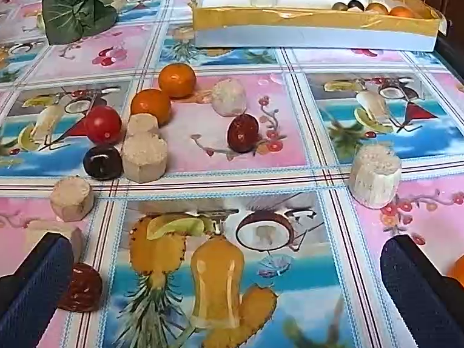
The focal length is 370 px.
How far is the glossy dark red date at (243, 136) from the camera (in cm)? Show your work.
True size ≈ 2.8 cm
Edges: (243, 114), (243, 153)
Size in the image = 153 − 114 = 39 px
Depth = focal length × true size / size in the image = 370 × 2.8 / 39 = 26.6 cm
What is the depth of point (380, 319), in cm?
16.1
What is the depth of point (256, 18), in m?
0.375
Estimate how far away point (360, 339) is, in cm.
15.3
